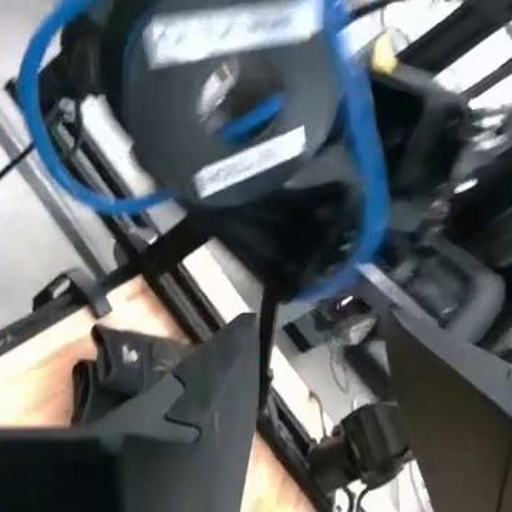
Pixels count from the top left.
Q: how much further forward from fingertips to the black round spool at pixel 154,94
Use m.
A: Around 0.026 metres.
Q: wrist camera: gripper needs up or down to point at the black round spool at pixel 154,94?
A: Up.
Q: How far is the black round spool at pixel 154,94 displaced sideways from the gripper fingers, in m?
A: Left by 0.041 metres.
